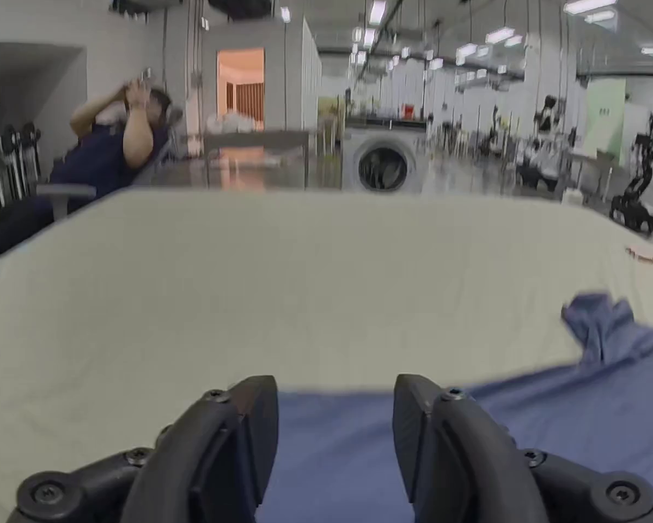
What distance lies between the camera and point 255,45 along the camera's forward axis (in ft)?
18.431

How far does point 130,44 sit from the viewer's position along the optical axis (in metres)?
4.233

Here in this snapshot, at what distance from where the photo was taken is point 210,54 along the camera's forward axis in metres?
5.662

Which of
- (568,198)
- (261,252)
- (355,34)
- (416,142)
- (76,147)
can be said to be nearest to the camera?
(261,252)

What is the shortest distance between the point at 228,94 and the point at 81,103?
3.356m

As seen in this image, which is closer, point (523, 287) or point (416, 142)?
point (523, 287)

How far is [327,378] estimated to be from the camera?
32.3 cm

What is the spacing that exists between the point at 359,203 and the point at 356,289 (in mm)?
490

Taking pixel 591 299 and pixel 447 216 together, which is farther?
pixel 447 216

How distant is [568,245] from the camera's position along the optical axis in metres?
0.656

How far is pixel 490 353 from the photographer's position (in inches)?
13.64

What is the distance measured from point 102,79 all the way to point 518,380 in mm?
6375

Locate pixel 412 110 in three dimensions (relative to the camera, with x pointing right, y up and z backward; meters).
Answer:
(0.632, 1.105, -2.031)

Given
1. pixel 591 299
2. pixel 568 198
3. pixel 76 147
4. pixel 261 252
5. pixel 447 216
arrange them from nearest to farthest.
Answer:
pixel 591 299 → pixel 261 252 → pixel 447 216 → pixel 76 147 → pixel 568 198

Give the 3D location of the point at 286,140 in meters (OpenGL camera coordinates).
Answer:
(-0.281, 0.826, -2.006)

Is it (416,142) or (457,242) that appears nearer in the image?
(457,242)

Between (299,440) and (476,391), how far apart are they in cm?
19.4

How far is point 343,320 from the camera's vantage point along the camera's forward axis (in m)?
0.417

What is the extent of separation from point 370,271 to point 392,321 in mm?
141

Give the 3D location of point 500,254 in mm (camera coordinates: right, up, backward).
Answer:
(380, 12, -608)

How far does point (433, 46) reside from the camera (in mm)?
6594

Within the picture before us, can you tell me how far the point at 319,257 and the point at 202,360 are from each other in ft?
1.021

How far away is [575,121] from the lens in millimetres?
5102
